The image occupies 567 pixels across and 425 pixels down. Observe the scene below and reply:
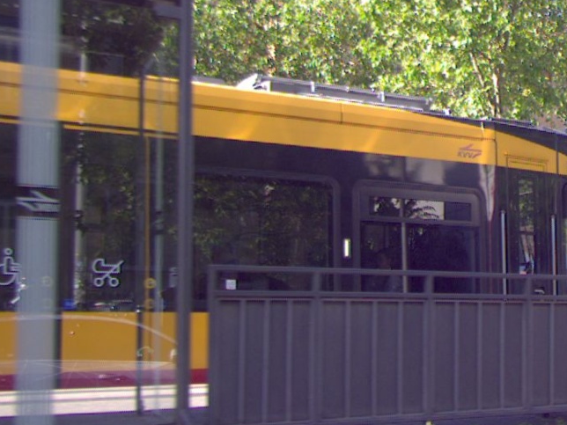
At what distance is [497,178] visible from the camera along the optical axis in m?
11.5

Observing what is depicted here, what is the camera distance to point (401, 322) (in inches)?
199

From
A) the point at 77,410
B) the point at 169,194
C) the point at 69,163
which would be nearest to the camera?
the point at 169,194

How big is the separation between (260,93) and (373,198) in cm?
326

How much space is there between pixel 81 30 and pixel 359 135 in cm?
340

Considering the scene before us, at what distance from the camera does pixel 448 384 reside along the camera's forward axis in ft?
16.7

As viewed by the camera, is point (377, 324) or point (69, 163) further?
point (69, 163)

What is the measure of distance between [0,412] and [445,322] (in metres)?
2.52

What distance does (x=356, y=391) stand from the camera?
4994 millimetres

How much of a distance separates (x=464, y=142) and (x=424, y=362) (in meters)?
4.88

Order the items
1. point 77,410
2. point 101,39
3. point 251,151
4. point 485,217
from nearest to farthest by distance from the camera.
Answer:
point 77,410
point 101,39
point 251,151
point 485,217

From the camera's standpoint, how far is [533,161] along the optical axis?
9.92 metres

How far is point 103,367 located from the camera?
24.9 feet

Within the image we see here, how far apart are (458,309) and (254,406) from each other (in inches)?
53.2

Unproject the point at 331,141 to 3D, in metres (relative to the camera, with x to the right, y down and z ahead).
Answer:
(0.52, -0.70, 9.11)

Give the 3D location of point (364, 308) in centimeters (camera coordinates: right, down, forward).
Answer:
(47, 53, 502)

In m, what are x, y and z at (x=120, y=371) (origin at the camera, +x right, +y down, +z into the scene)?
(-1.23, 1.20, 7.15)

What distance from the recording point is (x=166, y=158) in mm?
4896

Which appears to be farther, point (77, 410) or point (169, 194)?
point (77, 410)

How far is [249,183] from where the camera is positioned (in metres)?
11.2

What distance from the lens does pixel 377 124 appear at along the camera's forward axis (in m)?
9.19

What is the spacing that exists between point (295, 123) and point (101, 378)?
3298mm

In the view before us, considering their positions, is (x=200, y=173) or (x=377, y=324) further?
(x=200, y=173)
